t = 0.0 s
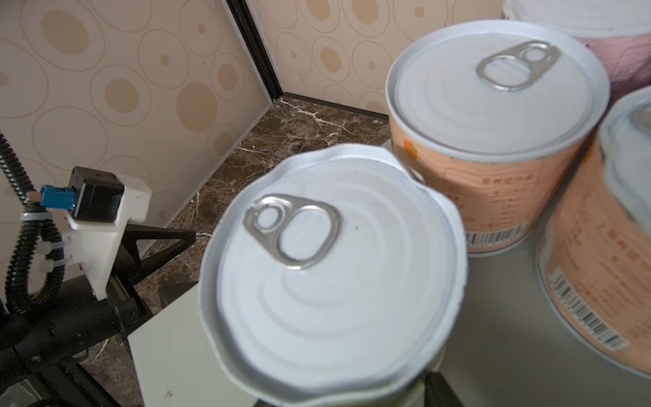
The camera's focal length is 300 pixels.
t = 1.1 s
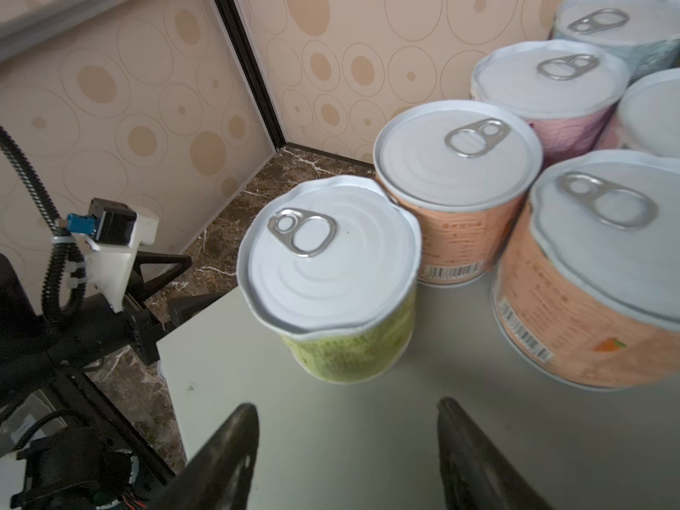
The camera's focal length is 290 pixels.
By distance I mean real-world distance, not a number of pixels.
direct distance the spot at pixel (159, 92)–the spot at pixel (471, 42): 626 mm
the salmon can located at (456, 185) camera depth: 124 mm
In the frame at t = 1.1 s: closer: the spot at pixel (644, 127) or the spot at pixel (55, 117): the spot at pixel (644, 127)
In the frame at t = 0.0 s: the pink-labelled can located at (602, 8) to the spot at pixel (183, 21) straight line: 755 mm
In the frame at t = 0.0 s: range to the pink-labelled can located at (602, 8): 116 mm
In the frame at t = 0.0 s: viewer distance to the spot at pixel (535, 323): 112 mm
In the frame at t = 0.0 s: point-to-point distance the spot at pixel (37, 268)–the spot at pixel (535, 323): 338 mm
